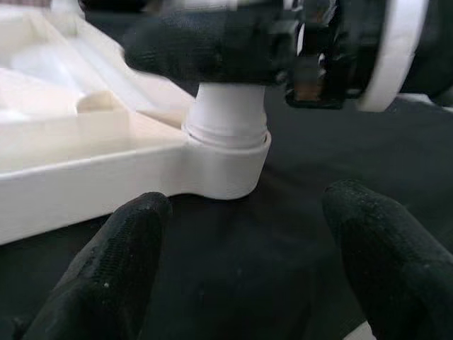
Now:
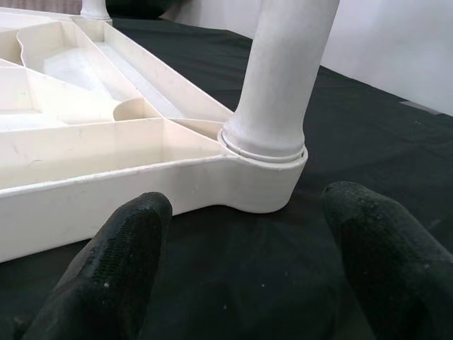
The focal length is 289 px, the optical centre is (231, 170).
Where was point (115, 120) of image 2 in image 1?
[78, 113]
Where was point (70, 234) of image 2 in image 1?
[31, 225]
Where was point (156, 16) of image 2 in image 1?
[137, 9]
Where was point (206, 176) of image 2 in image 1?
[170, 164]
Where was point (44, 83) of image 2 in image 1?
[6, 77]
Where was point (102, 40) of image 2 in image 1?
[75, 34]
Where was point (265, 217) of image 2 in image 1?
[233, 203]
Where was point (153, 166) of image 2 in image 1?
[113, 155]
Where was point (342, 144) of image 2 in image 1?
[315, 132]
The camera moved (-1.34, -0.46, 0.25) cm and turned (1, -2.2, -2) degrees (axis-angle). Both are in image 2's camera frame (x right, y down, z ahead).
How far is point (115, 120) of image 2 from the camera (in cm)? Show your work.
Same point in image 1: (78, 113)
Lens distortion: small
Without the rotation = (78, 113) rotated by (-1, 2.2, 2) degrees = (94, 114)
Shift in x = 94 - 115 = -21 px
Pixels from centre = 94 - 231 = -137 px
Depth = (focal length * move right - pixels from centre * move ahead) / shift = (289 * (-1.34) - (-137) * 0.25) / (-21) = (-387.26 - (-34.25)) / (-21) = -353.01 / (-21) = 16.8 cm
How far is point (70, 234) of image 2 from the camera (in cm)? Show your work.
Same point in image 1: (31, 225)
Lens distortion: small
Without the rotation = (31, 225) rotated by (-1, 2.2, 2) degrees = (45, 222)
Shift in x = 45 - 70 = -25 px
Pixels from centre = 45 - 231 = -186 px
Depth = (focal length * move right - pixels from centre * move ahead) / shift = (289 * (-1.34) - (-186) * 0.25) / (-25) = (-387.26 - (-46.5)) / (-25) = -340.76 / (-25) = 13.6 cm
